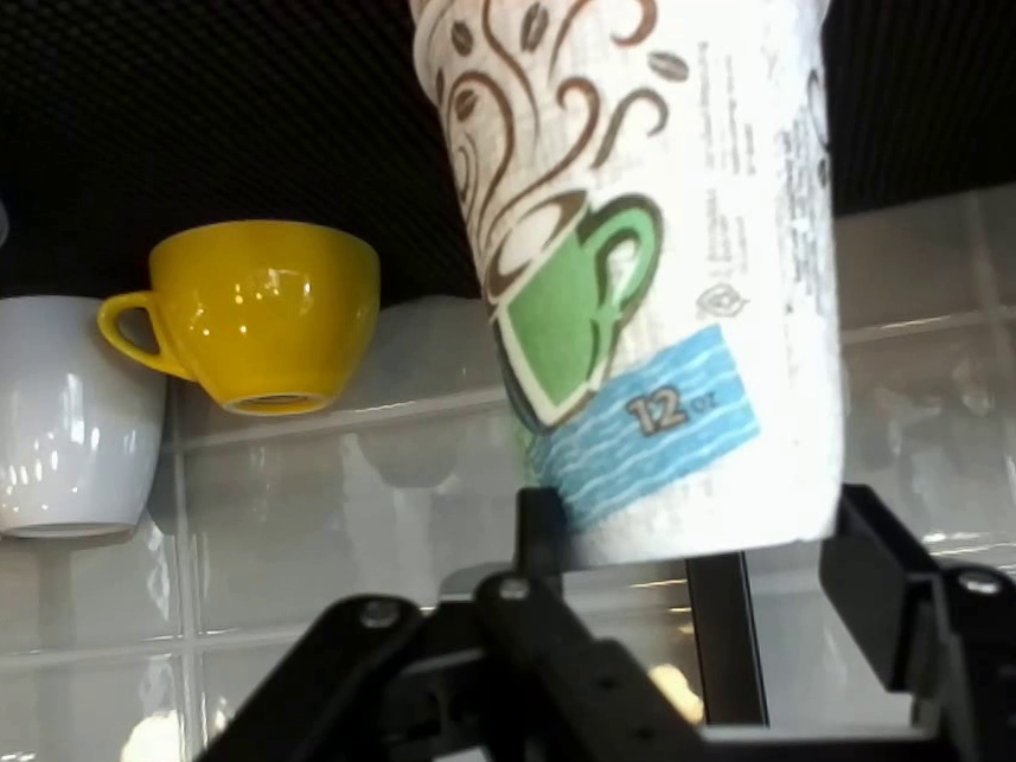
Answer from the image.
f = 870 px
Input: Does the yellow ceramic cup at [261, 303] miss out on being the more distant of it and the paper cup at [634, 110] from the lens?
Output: No
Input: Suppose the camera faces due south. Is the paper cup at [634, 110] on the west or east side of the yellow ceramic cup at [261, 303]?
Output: West
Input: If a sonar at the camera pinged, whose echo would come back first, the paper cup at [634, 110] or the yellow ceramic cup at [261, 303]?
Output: The paper cup
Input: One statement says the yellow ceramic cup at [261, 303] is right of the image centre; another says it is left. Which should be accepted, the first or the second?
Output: The second
